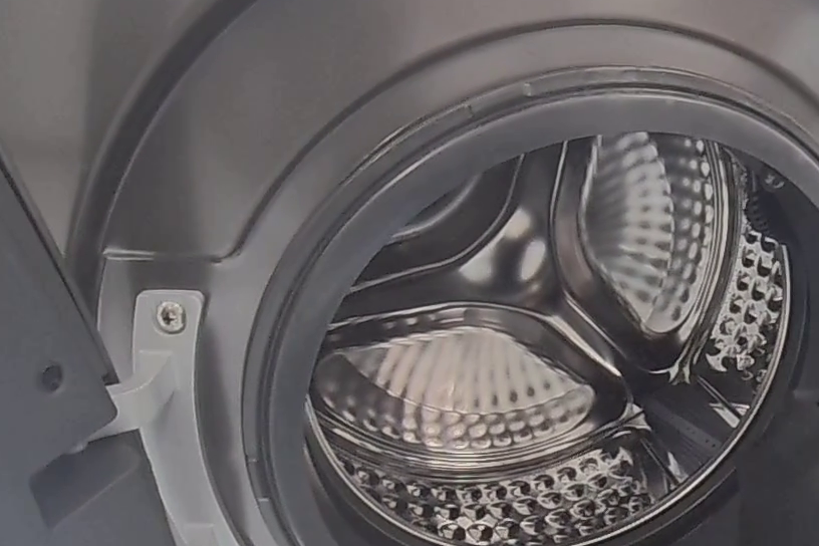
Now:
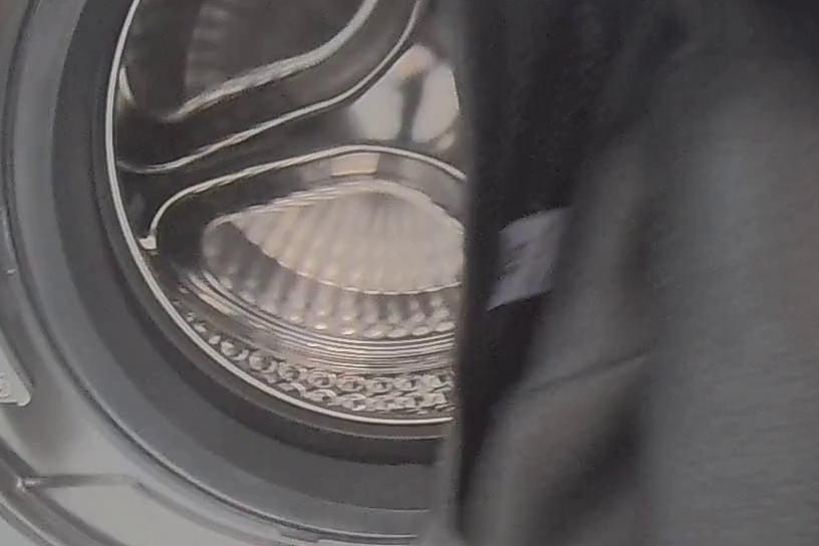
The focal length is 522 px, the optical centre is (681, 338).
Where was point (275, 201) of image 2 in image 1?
[385, 340]
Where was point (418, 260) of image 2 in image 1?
[501, 387]
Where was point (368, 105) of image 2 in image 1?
[471, 265]
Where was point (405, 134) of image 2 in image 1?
[501, 278]
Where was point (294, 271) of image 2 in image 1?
[398, 398]
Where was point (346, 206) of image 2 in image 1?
[444, 344]
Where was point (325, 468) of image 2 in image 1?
out of view
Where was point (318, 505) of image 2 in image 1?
out of view
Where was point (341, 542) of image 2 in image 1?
out of view
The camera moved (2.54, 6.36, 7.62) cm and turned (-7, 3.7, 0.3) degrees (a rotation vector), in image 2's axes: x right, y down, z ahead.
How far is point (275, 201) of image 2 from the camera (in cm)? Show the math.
Same point in image 1: (385, 340)
Lens distortion: too large to triangulate
Estimated depth ≈ 35.8 cm
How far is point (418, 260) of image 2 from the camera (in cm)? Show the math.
Same point in image 1: (501, 387)
Lens distortion: too large to triangulate
Estimated depth ≈ 45.2 cm
